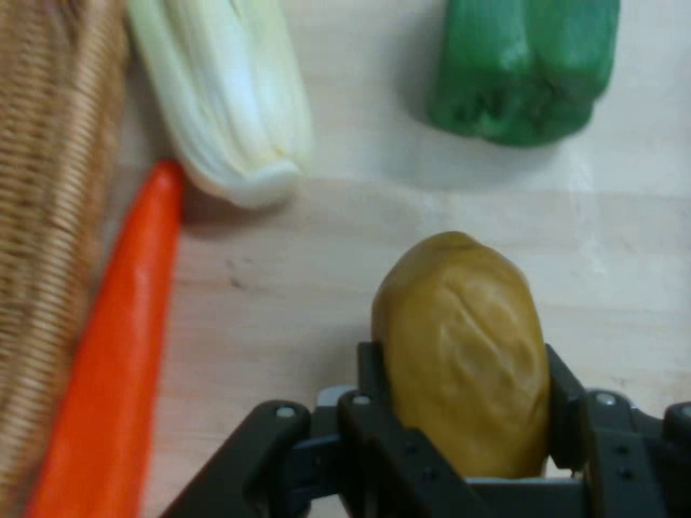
Using depth, how far is the spot at pixel (298, 395) from the orange carrot at pixel (107, 366)? Tell me briefly.
Looks like 7.3 centimetres.
Say the depth of the orange carrot at pixel (107, 366). Tell me briefly.
That's 23.7 centimetres.
Estimate the camera's range to the board at pixel (324, 280). Tell me briefly.
I'd estimate 26.9 centimetres.
How far from the camera would you say the spot at pixel (99, 373) is? Tell me briefly.
It's about 23.6 centimetres away.
For this image, determine the depth of the potato at pixel (463, 346). Tell me briefly.
It's roughly 15.2 centimetres from the lens.
Depth of the green bell pepper at pixel (524, 65) from the viewer? Tell me briefly.
23.0 centimetres from the camera.
Estimate the distance from the camera to the spot at pixel (62, 436). Tell me briefly.
The spot at pixel (62, 436) sits about 23.0 centimetres away.
